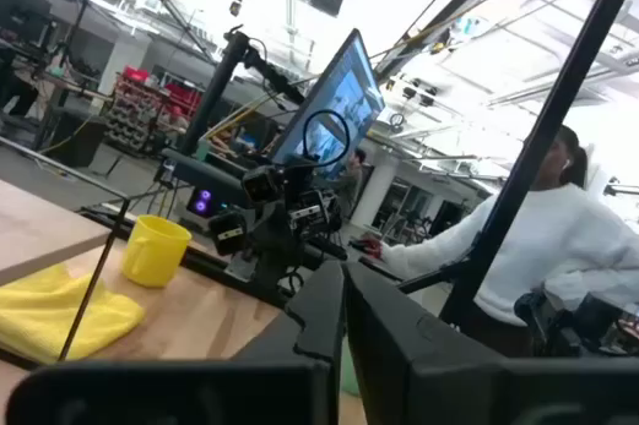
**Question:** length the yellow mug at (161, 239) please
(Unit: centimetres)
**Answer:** 11.3 centimetres.

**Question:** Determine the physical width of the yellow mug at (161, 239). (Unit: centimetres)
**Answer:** 8.1 centimetres.

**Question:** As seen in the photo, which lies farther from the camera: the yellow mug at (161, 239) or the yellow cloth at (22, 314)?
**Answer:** The yellow mug.

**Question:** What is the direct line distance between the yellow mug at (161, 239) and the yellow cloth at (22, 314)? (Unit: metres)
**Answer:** 0.219 metres.

